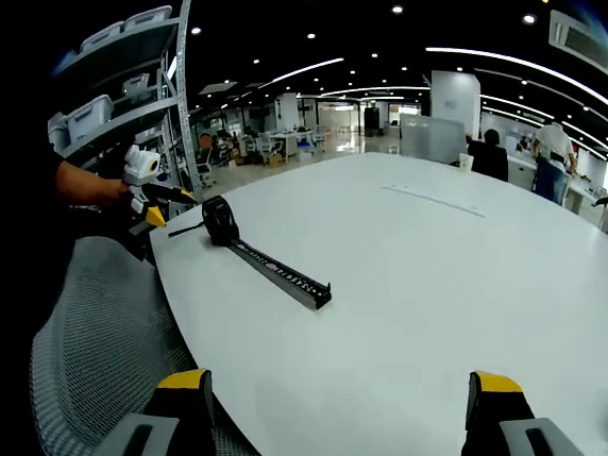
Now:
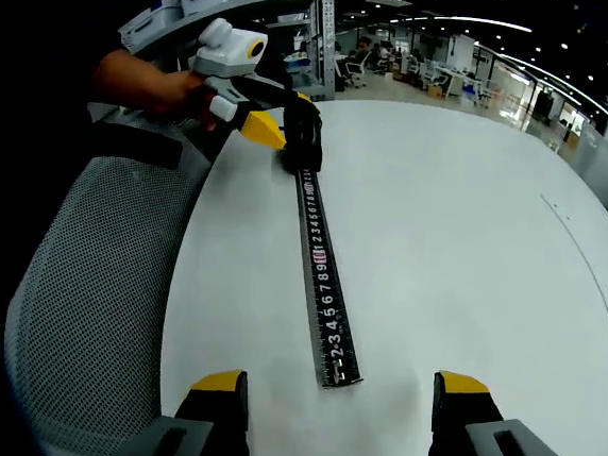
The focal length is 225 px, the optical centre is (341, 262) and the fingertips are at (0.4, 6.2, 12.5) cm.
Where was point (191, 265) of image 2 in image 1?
[191, 326]
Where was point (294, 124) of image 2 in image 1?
[211, 217]
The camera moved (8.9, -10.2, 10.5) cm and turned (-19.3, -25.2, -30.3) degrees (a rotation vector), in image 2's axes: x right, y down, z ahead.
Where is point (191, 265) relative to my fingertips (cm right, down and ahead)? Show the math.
In image 1: (191, 326)
Lens distortion: large, but it mostly cancels out here
Corrected for the turn = (191, 326) rotated by (19.3, 25.2, 30.3) degrees = (312, 199)
Parallax in x = 312 - 191 = 121 px
Pixels from centre = 312 - 341 = -29 px
Depth = (focal length * move right - pixels from centre * move ahead) / parallax = (225 * 8.9 - (-29) * 10.5) / 121 = (2002.5 - (-304.5)) / 121 = 2307 / 121 = 19.1 cm
Right of the camera: about -15.1 cm
Down from the camera: about 0.2 cm
Offset = (right, down, depth) - fingertips = (-15.1, 0.2, 19.1) - (0.4, 6.2, 12.5) = (-15.5, -6.0, 6.6) cm
Between the fingers? no
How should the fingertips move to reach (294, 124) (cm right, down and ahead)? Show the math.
In image 1: (211, 217)
Lens distortion: too large to triangulate
Estimated depth: about 23.9 cm
Right of the camera: about -5.8 cm
Down from the camera: about -17.3 cm
Offset = (right, down, depth) - fingertips = (-5.8, -17.3, 23.9) - (0.4, 6.2, 12.5) = (-6.2, -23.5, 11.4) cm
Between the fingers? no
